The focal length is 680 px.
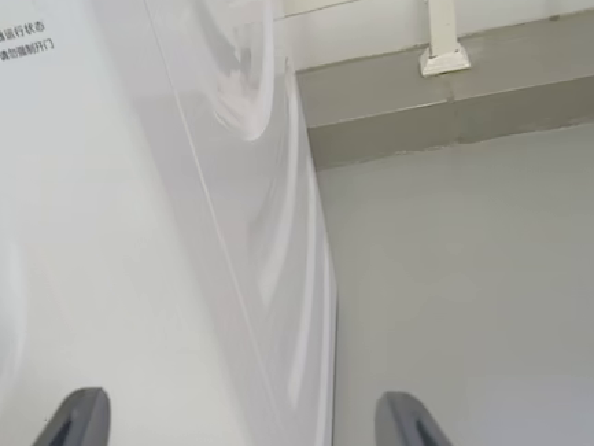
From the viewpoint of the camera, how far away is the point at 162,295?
277mm

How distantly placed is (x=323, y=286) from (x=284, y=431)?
0.243 meters

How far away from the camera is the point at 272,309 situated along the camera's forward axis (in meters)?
0.400

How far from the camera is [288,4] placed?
87.9cm

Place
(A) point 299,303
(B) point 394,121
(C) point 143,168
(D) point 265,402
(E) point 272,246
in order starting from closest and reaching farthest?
(C) point 143,168, (D) point 265,402, (E) point 272,246, (A) point 299,303, (B) point 394,121

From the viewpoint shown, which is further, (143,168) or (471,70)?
(471,70)

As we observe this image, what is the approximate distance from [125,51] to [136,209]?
56 mm

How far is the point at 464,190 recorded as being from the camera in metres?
0.809

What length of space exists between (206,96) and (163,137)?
6.7 cm

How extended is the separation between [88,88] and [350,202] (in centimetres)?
62.6

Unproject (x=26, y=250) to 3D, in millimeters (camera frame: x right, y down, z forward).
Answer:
(-110, 11, 269)

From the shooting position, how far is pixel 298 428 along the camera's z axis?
0.437 metres

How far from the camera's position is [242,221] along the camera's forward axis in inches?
14.04

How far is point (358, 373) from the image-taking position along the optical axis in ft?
2.073

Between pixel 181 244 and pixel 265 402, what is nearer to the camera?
pixel 181 244

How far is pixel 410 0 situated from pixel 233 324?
714 millimetres

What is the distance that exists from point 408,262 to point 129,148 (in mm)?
533

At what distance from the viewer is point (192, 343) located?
291 millimetres

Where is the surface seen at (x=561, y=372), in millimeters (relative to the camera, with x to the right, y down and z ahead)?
(224, 128, 589)

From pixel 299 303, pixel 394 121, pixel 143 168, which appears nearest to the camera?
pixel 143 168

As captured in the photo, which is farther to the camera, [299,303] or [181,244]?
[299,303]

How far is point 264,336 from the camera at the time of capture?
372mm

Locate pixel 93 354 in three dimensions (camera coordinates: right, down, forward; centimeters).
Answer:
(-9.3, 6.1, 30.1)
